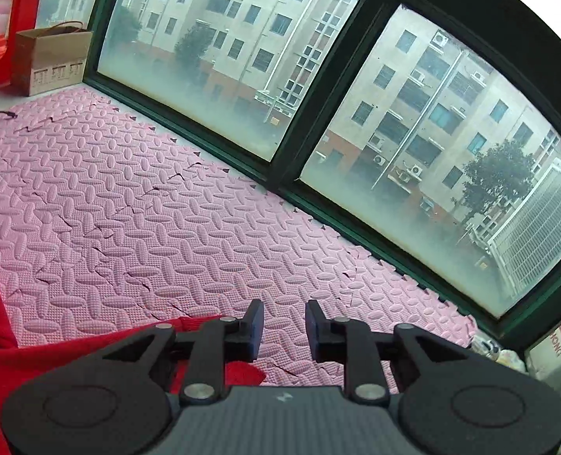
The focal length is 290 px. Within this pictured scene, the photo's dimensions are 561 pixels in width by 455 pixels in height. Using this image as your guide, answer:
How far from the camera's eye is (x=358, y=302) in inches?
15.14

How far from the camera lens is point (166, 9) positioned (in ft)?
1.53

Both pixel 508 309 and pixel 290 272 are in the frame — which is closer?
pixel 290 272

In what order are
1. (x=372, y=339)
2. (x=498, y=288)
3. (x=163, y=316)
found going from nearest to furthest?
(x=372, y=339) < (x=163, y=316) < (x=498, y=288)

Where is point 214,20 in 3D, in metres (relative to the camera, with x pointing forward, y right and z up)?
(0.456, -0.131, 0.409)

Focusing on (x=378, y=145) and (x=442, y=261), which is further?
(x=442, y=261)

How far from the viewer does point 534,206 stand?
1.300ft

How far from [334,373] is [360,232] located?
11.53 inches

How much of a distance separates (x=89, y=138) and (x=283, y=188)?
35.4 centimetres

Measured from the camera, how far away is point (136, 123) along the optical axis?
0.49 m

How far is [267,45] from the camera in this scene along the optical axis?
453mm

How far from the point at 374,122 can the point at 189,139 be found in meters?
0.34

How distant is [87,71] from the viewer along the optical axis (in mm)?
556

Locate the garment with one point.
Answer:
(61, 350)

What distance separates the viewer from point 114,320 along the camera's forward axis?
22.2 cm

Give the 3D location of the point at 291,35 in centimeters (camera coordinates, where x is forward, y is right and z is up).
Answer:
(43.0, 1.8, 33.7)

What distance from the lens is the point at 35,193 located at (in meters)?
0.27

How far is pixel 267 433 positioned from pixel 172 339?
0.05 meters
